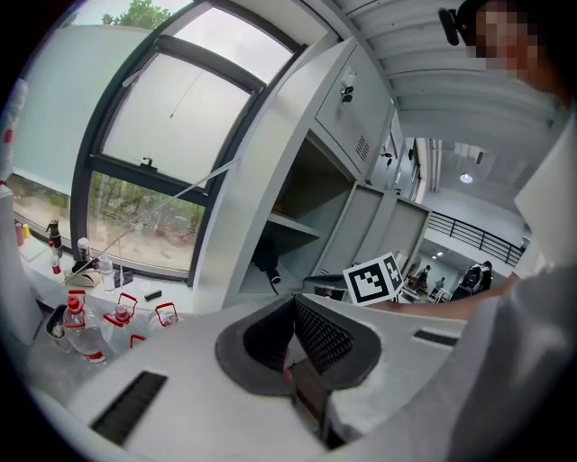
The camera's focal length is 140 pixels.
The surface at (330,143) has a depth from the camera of 11.9in.
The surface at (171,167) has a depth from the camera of 24.6in.
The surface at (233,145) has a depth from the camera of 28.5in.
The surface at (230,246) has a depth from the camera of 12.8in.
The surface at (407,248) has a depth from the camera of 12.8in.
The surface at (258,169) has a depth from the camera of 12.6in.
